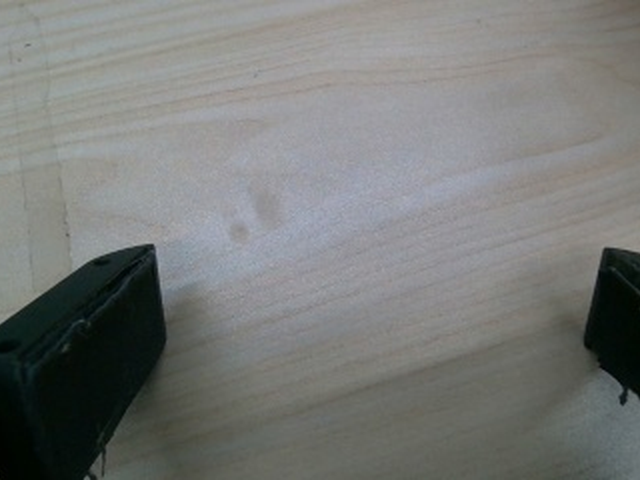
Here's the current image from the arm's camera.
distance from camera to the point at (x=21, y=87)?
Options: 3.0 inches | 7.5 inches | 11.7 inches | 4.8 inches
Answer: 4.8 inches
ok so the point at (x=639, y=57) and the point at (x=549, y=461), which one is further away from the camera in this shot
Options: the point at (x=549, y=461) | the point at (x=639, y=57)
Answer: the point at (x=639, y=57)
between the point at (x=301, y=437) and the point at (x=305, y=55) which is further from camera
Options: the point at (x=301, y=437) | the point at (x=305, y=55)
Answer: the point at (x=305, y=55)
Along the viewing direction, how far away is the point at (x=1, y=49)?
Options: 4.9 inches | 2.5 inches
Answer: 4.9 inches
